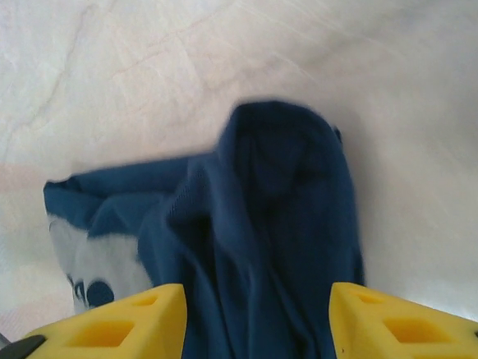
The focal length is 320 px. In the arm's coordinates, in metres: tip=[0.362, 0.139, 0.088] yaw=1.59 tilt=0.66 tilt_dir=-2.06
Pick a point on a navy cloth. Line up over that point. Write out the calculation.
Navy cloth: at (291, 238)
Going straight down, the gripper lands at: (336, 236)
Error right in the picture ≈ -0.021 m
Error up in the picture ≈ -0.004 m
Picture right, in the arm's axes = (cos(yaw), sin(yaw)) = (cos(1.59), sin(1.59)) = (-0.019, 1.000)
Picture up, in the arm's axes = (-sin(yaw), cos(yaw)) = (-1.000, -0.019)
Move = error right · picture right + error up · picture up = -0.021 · (-0.019, 1.000) + (-0.004) · (-1.000, -0.019) = (0.004, -0.021) m
Goal = tip + move = (0.362, 0.139) + (0.004, -0.021) = (0.366, 0.118) m
Length of the move = √(0.004² + (-0.021)²) = 0.021 m
Lined up to begin with (within 0.02 m)? 0.021 ≥ 0.02, so no
